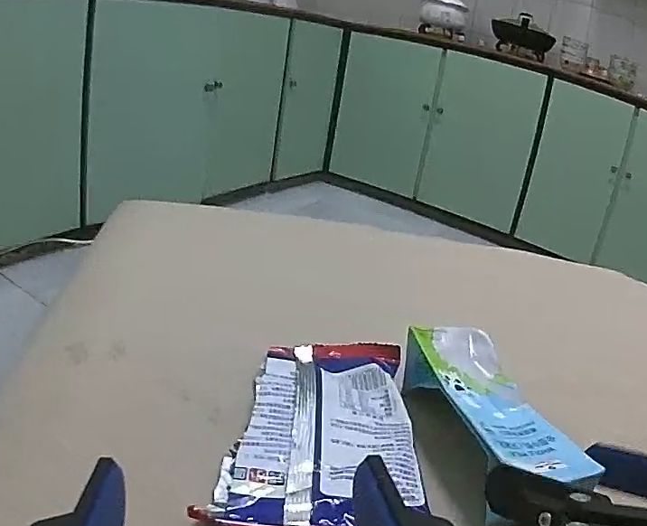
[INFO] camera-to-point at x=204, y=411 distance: 24.3 cm.
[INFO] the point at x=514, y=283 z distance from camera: 47.3 cm.
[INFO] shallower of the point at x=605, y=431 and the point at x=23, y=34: The point at x=605, y=431.
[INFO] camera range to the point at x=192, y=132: 179.1 cm.
